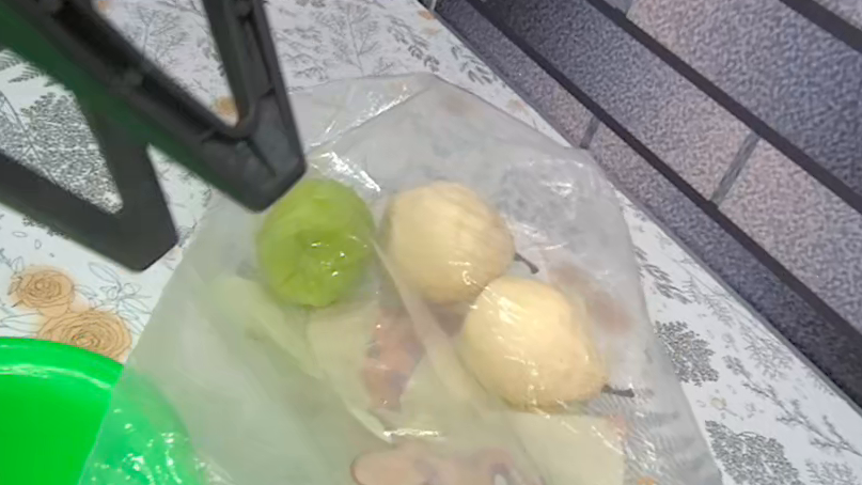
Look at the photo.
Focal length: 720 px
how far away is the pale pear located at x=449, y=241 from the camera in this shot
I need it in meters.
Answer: 0.437 m
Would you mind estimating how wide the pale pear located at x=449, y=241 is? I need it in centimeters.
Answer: 7.1 cm
